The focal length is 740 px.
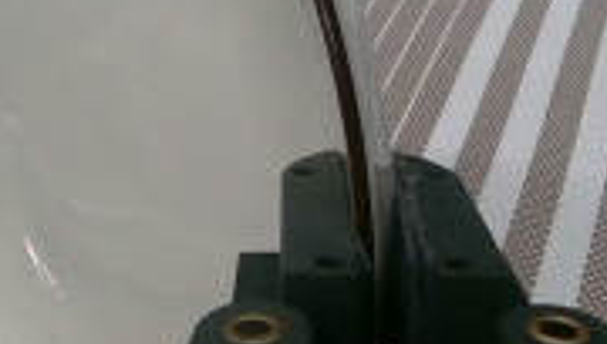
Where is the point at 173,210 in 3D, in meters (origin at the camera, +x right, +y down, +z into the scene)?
(-0.028, 0.009, 0.160)

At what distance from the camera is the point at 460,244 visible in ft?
0.27

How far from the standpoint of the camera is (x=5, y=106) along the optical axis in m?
0.18

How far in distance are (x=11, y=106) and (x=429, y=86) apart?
0.14m

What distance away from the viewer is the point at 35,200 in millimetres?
180

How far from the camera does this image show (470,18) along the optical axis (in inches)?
11.44

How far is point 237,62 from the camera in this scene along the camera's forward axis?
0.14 metres

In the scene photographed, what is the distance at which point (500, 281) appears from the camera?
0.247 feet

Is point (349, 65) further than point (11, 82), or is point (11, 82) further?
point (11, 82)

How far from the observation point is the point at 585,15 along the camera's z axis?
0.907 feet

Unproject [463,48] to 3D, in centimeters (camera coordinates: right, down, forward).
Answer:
(6.0, -4.6, 27.7)

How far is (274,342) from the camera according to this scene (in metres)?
0.07

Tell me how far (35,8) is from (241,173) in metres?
0.07

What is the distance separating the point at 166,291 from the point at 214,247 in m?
0.02

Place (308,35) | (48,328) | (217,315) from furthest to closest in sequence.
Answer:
(48,328)
(308,35)
(217,315)

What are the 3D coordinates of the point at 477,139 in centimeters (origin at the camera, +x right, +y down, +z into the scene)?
(5.6, -1.0, 23.8)

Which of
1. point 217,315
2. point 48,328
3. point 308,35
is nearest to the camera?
point 217,315

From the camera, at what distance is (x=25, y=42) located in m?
0.17

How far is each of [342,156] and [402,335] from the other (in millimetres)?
36

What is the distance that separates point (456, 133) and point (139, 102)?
0.391 ft

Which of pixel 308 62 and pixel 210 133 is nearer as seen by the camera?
pixel 308 62

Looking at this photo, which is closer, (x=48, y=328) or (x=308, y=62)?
(x=308, y=62)

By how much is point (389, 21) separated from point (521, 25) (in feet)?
0.17
